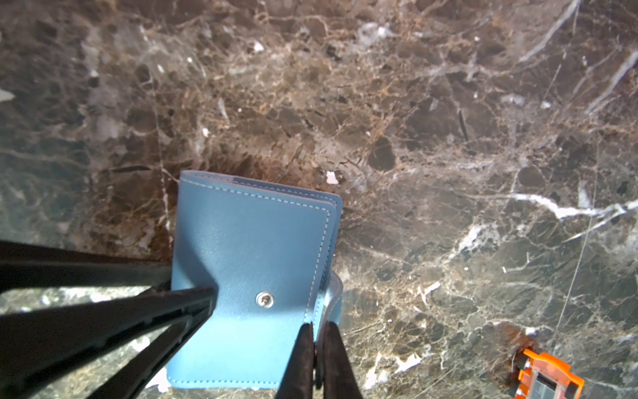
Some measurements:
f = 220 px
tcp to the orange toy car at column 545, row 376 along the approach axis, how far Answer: The approach depth from the fingertips to the orange toy car at column 545, row 376 is about 2.5 cm.
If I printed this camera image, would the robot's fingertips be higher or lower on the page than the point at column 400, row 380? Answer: The robot's fingertips are higher in the camera image.
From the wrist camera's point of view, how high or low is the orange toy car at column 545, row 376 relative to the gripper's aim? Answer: The gripper's vertical error to the orange toy car at column 545, row 376, expressed in its own frame, is 8.0 cm down.
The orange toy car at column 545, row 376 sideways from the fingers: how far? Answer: To be in line with the orange toy car at column 545, row 376, the fingertips should slide 16.0 cm right.
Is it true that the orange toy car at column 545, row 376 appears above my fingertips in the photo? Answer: No.
